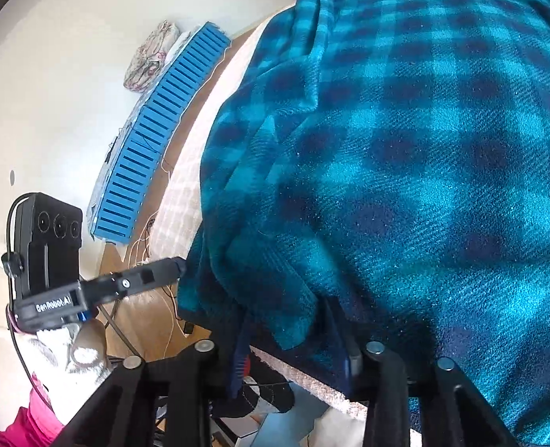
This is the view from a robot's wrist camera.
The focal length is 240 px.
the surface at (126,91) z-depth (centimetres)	176
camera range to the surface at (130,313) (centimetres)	114
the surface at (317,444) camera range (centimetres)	26
